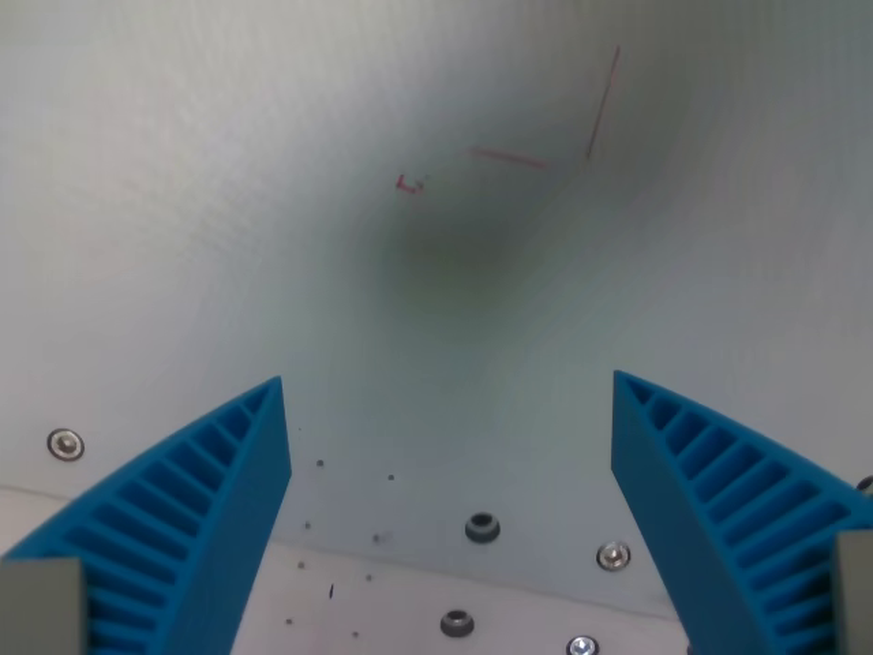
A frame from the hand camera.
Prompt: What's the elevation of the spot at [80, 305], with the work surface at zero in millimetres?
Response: The spot at [80, 305] is 0 millimeters above the work surface.

